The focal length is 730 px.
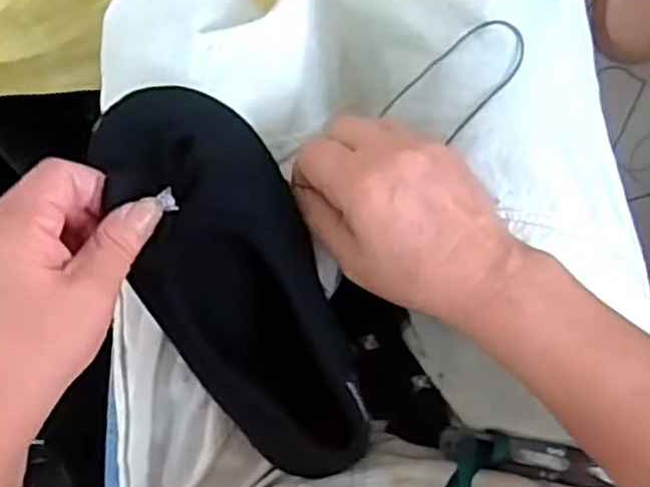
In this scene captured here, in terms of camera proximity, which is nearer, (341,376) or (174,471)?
(341,376)

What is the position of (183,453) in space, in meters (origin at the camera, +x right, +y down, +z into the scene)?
(-0.085, 0.125, 0.436)

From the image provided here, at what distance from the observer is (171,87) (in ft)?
1.294

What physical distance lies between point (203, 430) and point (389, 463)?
0.110 m

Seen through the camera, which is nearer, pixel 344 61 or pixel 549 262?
pixel 549 262

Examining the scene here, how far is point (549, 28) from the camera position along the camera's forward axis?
0.398m

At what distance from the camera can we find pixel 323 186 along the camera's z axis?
1.198ft

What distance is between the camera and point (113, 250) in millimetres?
350

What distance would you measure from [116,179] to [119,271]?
0.184 feet

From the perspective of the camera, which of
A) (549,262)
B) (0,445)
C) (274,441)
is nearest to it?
(0,445)

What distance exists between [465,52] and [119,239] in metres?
0.207

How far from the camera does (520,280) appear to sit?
1.130ft

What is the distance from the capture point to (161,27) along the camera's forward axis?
1.341ft

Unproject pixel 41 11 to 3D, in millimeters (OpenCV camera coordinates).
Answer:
(-208, -170, 543)

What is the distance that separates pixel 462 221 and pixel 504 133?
7.0 cm

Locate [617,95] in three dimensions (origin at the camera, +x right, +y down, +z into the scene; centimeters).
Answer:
(33.1, -16.8, 83.5)

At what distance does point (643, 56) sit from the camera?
2.637ft

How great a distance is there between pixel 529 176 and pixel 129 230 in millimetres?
211

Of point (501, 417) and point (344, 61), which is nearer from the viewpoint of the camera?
point (501, 417)

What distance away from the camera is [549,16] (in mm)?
399

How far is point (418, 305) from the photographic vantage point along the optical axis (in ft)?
1.180

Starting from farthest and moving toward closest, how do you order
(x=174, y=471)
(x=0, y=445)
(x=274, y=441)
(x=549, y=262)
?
(x=174, y=471) → (x=274, y=441) → (x=549, y=262) → (x=0, y=445)

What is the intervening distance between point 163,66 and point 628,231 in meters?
0.290
